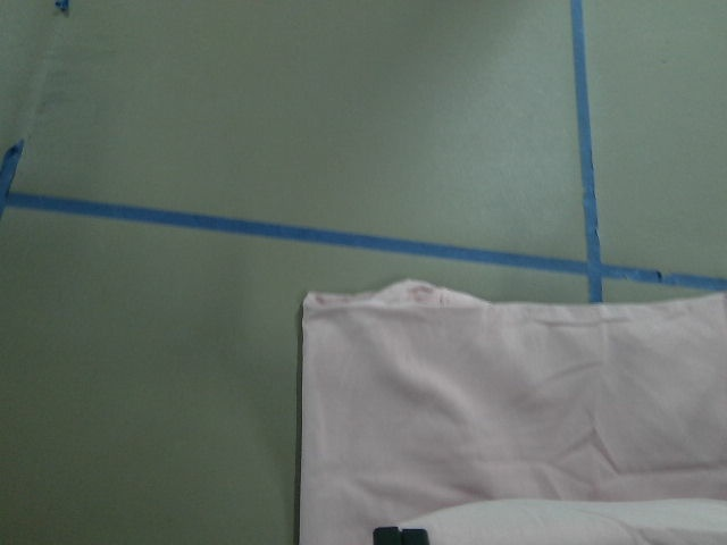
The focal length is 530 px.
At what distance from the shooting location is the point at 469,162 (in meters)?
0.383

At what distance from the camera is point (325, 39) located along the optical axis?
40.1cm

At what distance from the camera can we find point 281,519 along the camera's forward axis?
0.986 ft

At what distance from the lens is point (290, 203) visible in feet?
1.175

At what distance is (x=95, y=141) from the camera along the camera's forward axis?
1.176 feet

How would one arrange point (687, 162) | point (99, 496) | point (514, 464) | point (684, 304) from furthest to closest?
1. point (687, 162)
2. point (684, 304)
3. point (514, 464)
4. point (99, 496)

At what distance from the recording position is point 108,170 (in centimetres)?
35.3

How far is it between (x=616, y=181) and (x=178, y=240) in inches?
12.41

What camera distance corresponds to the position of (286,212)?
35.6cm

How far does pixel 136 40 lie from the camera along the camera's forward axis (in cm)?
38.4

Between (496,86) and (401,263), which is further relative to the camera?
(496,86)

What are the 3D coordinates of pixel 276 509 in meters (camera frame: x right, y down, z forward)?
(-0.050, 0.134, 0.302)

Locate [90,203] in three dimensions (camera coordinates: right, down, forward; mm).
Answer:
(-179, -47, 345)

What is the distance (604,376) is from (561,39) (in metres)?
0.270

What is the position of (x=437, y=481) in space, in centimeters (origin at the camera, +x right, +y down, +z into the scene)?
(4.4, 12.3, 31.5)

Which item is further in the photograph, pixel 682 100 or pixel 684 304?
pixel 682 100

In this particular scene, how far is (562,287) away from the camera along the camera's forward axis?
14.28 inches

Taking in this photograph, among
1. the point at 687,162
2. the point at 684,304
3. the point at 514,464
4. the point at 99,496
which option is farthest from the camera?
the point at 687,162

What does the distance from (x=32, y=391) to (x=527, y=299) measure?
0.312 metres

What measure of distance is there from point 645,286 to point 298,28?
1.040ft

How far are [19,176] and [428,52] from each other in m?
0.303

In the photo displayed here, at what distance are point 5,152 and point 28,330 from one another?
12.5cm

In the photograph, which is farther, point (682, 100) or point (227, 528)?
point (682, 100)
